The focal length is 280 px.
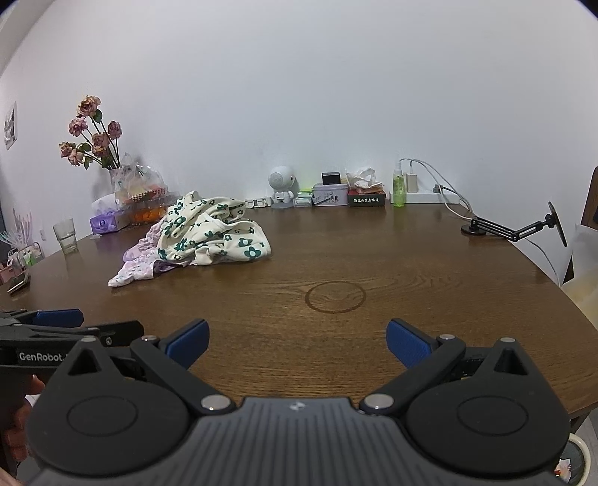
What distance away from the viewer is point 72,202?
47.77 inches

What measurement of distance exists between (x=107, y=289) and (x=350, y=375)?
1.518 feet

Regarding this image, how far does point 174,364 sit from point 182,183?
1065 mm

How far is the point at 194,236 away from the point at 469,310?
0.453 m

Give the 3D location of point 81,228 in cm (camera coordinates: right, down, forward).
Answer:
(-125.0, -13.3, 124.2)

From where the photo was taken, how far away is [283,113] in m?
0.827

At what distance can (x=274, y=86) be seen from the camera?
797 mm

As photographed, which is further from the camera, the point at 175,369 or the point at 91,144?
the point at 91,144

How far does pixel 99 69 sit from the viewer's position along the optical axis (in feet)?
2.875

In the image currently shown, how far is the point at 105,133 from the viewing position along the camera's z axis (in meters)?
0.813

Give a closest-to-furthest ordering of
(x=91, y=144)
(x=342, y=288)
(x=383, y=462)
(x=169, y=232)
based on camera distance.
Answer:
(x=383, y=462), (x=342, y=288), (x=169, y=232), (x=91, y=144)

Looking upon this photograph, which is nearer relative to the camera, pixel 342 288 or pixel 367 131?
pixel 342 288

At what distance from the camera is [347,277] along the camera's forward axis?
401 millimetres

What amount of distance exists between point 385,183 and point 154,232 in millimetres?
677

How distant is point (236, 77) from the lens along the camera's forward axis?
2.653ft

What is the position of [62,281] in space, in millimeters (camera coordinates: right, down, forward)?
(-568, 71, 488)

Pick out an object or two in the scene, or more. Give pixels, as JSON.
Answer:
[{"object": "phone", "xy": [18, 286]}]

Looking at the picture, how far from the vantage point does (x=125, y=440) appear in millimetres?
37
